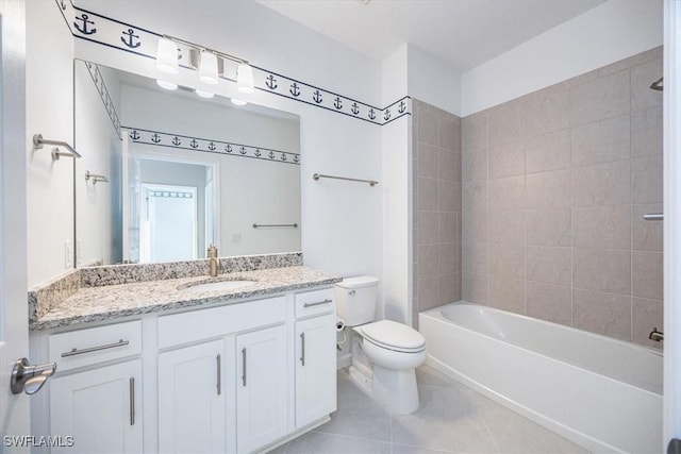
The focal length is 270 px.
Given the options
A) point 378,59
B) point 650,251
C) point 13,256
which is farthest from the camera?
point 378,59

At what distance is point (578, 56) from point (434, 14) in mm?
1086

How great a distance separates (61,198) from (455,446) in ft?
7.30

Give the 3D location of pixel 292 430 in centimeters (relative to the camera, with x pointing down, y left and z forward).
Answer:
(104, 25, 137)

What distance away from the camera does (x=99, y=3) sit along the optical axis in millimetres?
1314

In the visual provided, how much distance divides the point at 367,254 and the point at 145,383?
1.68 meters

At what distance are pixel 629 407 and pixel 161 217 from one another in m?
2.61

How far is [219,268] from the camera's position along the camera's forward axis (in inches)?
64.6

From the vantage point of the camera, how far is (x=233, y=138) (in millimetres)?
1744

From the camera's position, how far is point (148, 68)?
4.72ft

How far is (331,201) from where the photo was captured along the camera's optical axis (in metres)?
2.11

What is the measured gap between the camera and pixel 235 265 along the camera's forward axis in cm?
170

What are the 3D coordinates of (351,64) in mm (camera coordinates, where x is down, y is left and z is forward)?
(-1370, -94, 2244)

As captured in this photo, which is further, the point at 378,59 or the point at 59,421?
the point at 378,59

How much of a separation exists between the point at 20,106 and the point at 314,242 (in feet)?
5.17

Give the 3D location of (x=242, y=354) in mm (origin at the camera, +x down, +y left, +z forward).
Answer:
(583, 450, 1219)

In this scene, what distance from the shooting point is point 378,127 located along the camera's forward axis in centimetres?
242

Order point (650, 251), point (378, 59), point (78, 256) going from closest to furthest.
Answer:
point (78, 256) < point (650, 251) < point (378, 59)

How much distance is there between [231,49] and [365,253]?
1746 mm

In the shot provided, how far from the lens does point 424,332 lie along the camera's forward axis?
2.29 meters

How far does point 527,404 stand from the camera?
5.44 feet

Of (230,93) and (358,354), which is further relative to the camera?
(358,354)
